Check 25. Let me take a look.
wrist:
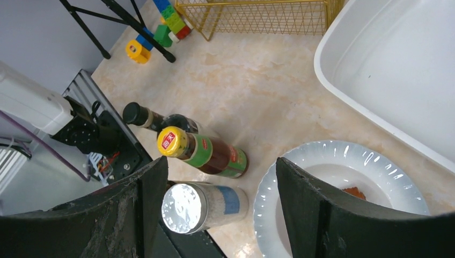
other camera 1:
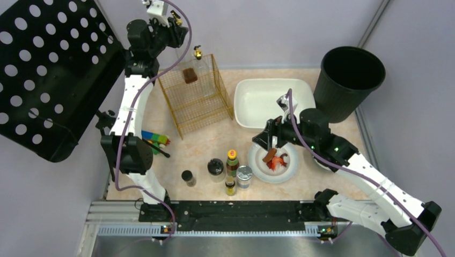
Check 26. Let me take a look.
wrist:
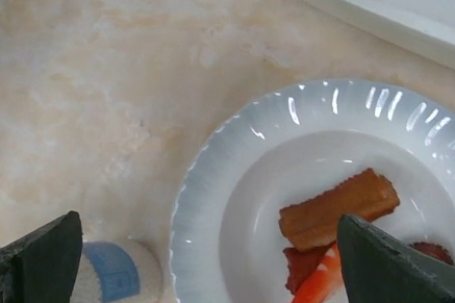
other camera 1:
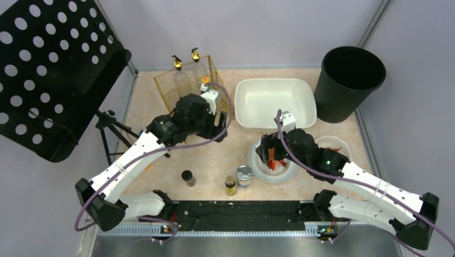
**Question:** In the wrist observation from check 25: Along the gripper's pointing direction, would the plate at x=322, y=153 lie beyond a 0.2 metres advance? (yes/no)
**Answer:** no

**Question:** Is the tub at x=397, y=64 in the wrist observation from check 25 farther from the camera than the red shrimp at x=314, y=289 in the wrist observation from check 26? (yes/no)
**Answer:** yes

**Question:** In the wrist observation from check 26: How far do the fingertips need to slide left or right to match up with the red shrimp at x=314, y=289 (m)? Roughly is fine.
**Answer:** 0.06 metres to the right

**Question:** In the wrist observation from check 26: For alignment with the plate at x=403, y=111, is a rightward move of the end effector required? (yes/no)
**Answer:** yes

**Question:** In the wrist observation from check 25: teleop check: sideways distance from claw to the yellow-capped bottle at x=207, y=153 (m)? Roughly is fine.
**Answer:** 0.02 metres to the left

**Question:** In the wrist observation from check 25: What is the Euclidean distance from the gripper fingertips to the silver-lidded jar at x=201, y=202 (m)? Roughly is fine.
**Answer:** about 0.13 metres

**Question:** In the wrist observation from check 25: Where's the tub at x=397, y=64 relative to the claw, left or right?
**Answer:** right

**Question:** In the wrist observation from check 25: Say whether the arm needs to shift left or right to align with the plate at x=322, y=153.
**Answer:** right

